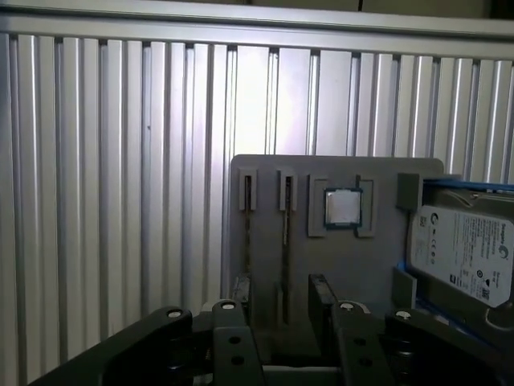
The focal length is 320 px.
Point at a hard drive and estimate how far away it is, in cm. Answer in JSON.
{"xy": [461, 231], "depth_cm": 23.1}
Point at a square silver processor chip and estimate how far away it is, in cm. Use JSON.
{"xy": [341, 201], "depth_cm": 29.1}
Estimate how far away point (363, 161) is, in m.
0.299
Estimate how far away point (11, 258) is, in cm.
30.4
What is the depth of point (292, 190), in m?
0.279
